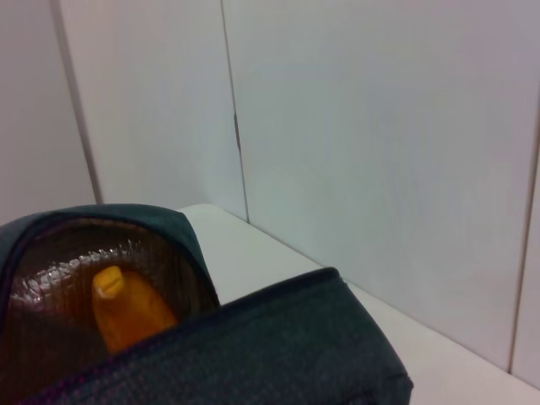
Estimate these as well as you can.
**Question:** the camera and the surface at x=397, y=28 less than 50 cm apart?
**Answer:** yes

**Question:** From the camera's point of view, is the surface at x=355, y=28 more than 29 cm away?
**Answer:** yes

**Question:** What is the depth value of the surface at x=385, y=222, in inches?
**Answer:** ~18.5 in

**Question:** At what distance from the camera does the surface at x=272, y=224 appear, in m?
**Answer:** ~0.637 m

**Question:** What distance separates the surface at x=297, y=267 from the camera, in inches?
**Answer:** ~23.0 in

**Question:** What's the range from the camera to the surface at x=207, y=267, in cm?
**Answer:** ~60.6 cm

